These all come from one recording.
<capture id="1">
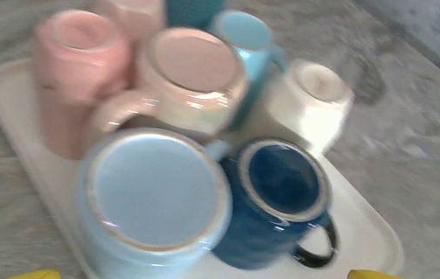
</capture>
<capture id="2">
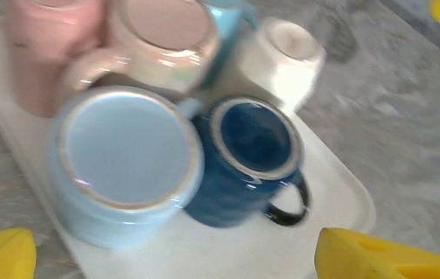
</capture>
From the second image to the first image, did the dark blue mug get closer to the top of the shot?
No
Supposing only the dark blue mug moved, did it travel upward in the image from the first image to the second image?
Yes
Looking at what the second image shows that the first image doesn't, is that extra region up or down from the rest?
Down
